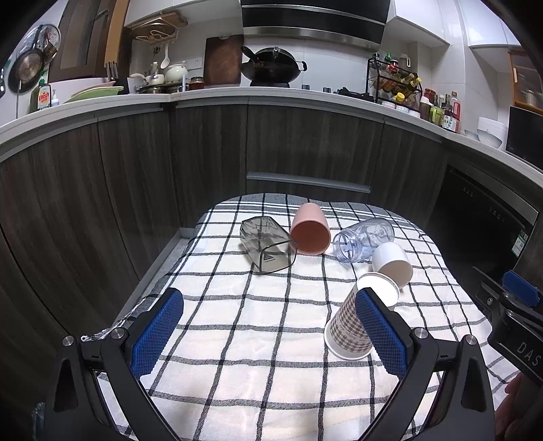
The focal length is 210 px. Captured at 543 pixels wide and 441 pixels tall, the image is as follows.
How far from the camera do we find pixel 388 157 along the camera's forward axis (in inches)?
32.07

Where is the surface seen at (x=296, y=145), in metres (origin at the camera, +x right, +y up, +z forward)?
(0.120, 0.370, 0.848)

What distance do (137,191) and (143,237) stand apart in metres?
0.200

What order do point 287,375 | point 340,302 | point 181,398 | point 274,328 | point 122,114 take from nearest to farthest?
point 181,398 → point 287,375 → point 274,328 → point 340,302 → point 122,114

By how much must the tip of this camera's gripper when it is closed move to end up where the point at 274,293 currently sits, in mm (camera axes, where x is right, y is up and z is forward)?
(9, -58, 170)

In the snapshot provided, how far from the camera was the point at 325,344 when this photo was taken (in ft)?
0.746

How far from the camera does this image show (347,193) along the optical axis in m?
0.935

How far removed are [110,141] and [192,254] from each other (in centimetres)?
52.7

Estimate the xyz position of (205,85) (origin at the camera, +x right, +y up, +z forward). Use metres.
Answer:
(-0.446, 1.011, 1.152)

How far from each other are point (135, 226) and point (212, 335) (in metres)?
0.694

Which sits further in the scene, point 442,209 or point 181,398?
point 442,209

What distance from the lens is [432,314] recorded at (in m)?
0.251

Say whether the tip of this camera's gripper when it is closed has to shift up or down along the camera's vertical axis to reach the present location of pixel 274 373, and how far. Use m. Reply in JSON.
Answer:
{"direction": "down", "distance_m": 0.124}

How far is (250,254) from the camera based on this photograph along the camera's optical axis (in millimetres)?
350

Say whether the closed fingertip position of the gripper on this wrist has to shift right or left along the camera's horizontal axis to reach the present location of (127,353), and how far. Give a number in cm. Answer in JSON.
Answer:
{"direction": "left", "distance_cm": 5.2}

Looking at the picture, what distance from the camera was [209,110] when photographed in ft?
2.580

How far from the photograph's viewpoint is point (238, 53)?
3.338 ft

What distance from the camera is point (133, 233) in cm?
71.1

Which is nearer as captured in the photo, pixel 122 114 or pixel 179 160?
pixel 122 114

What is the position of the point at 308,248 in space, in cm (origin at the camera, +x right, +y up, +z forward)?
(7.3, -3.2, 37.8)

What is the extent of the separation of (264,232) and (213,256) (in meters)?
0.103

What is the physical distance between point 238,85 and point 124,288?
1359 millimetres

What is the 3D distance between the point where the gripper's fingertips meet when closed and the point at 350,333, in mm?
133

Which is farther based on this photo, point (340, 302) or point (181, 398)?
point (340, 302)

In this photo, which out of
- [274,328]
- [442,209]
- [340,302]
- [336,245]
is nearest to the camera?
[274,328]

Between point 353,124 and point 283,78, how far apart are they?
46.4cm

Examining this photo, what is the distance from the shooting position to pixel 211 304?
273 millimetres
